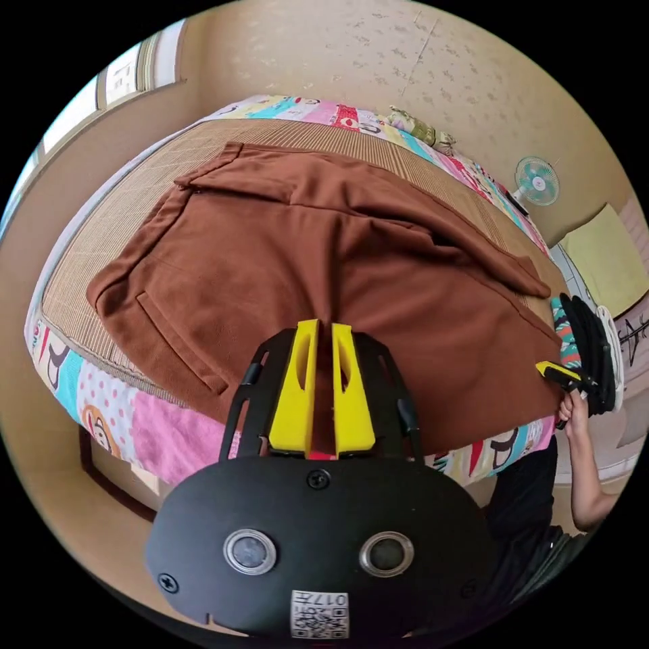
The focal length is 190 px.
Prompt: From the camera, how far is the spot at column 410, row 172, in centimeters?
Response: Roughly 42.7 cm.

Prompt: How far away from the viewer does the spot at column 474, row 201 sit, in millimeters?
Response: Close to 519 mm.

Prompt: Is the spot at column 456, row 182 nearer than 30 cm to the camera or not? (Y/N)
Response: N

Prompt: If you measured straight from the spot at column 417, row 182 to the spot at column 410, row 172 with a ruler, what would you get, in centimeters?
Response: Best guess: 7.1 cm.

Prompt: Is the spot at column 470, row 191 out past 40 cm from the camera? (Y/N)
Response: Y

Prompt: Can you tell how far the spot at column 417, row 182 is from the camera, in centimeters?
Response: 40.5 cm or so.

